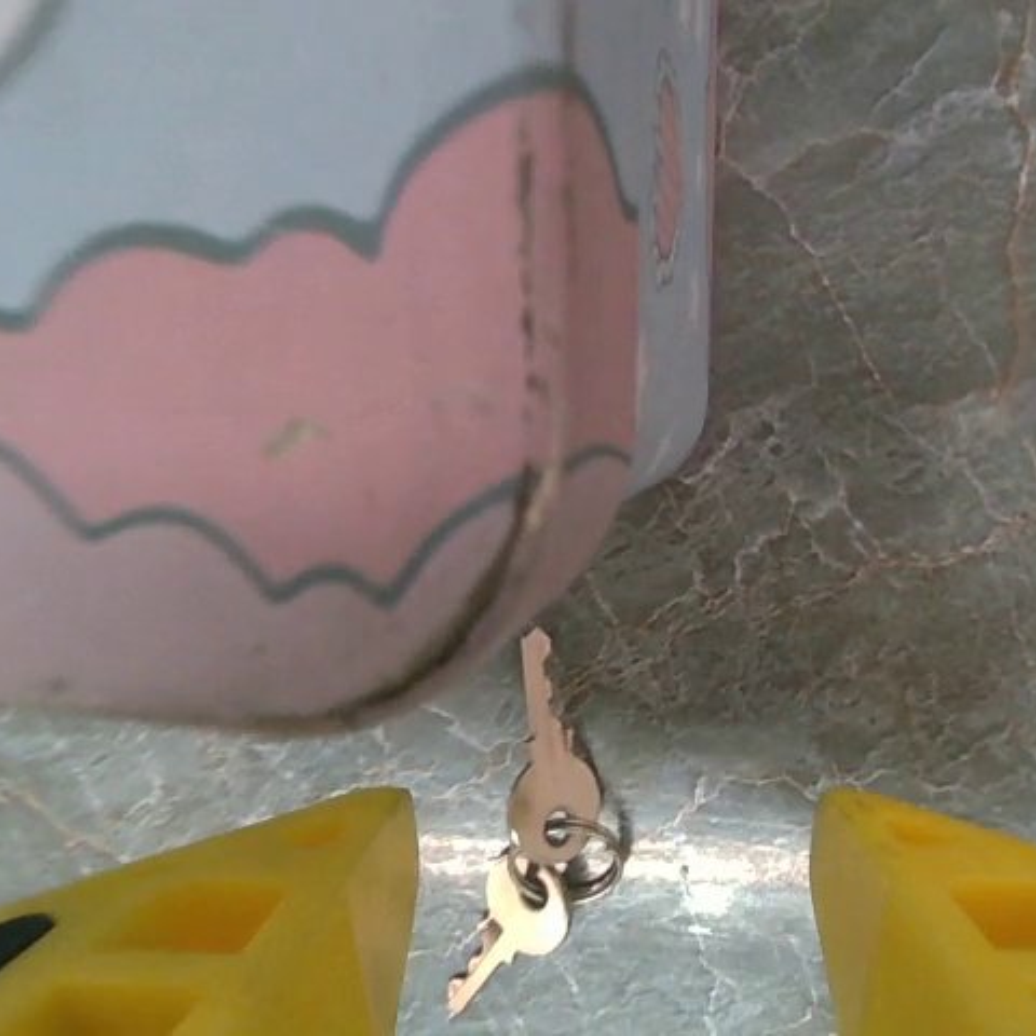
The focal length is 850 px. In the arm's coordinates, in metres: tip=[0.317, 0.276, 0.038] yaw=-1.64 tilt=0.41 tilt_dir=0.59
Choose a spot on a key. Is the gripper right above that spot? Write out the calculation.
Key: pixel (525, 929)
Where the gripper would land: (655, 754)
Offset right in the image ≈ -0.018 m
Offset up in the image ≈ -0.026 m
Image right, in the arm's axes = (cos(yaw), sin(yaw)) = (cos(-1.64), sin(-1.64)) = (-0.069, -0.998)
Image up, in the arm's axes = (-sin(yaw), cos(yaw)) = (0.998, -0.069)
Move = offset right × image right + offset up × image up = -0.018 × (-0.069, -0.998) + (-0.026) × (0.998, -0.069) = (-0.025, 0.020) m
Target = tip + move = (0.317, 0.276) + (-0.025, 0.020) = (0.292, 0.296) m
Length of the move = √((-0.025)² + 0.020²) = 0.032 m
Lined up (within 0.02 m)? 0.032 ≥ 0.02, so no
